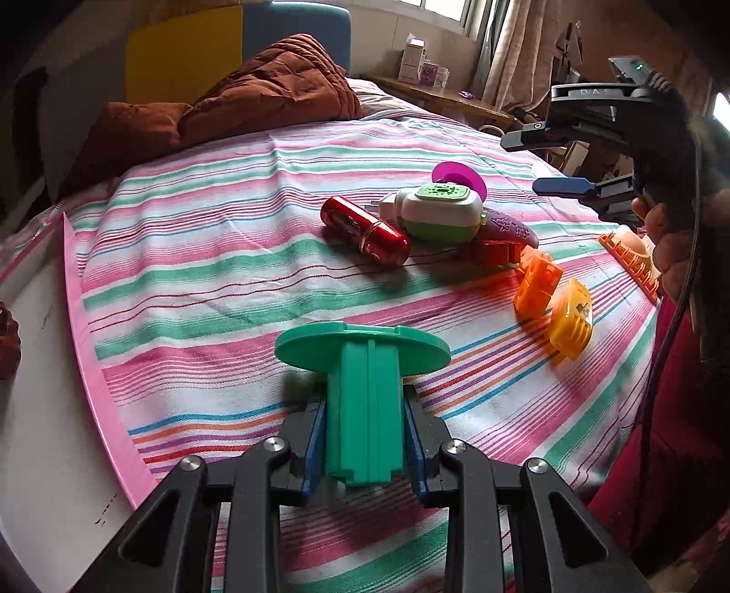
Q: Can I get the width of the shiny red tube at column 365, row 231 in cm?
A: approximately 2.4 cm
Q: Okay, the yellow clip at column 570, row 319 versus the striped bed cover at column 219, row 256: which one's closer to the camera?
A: the yellow clip
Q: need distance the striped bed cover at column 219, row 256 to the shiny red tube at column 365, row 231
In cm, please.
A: approximately 9.9 cm
